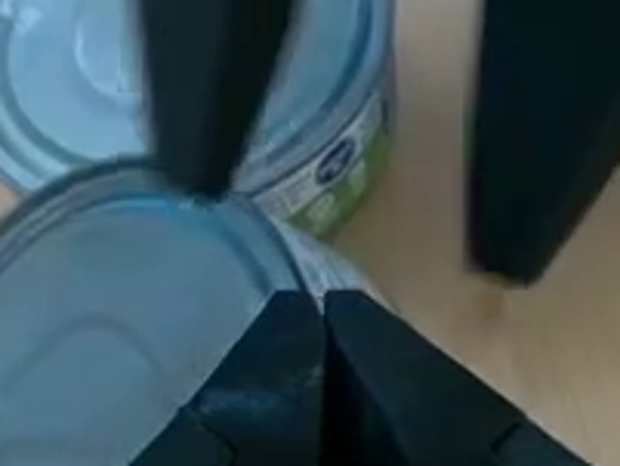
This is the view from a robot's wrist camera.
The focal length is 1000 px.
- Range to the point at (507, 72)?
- Around 15.4 centimetres.
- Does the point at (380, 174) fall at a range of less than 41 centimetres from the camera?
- Yes.
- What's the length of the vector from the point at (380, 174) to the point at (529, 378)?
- Around 4.6 centimetres.
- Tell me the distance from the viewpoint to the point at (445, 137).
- Around 19.8 centimetres.
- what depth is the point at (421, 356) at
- Around 8.8 centimetres.
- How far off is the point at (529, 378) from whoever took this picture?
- Around 17.4 centimetres.
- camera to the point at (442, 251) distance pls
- Around 18.7 centimetres.
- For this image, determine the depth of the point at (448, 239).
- Around 18.8 centimetres.
